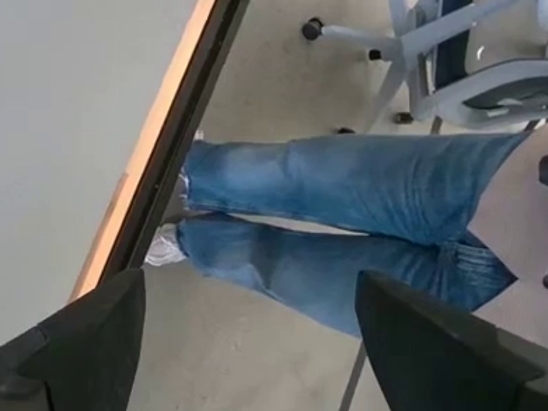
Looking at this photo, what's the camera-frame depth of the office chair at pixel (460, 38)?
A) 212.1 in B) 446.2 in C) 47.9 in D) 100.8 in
C)
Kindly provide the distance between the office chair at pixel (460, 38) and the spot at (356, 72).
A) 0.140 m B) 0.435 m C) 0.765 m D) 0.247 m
B)
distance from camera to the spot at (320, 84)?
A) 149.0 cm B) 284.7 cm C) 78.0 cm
A)
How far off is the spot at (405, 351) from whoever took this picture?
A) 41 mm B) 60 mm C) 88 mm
C)
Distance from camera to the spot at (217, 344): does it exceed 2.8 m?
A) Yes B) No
B)
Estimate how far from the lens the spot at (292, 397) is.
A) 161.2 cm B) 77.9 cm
A)
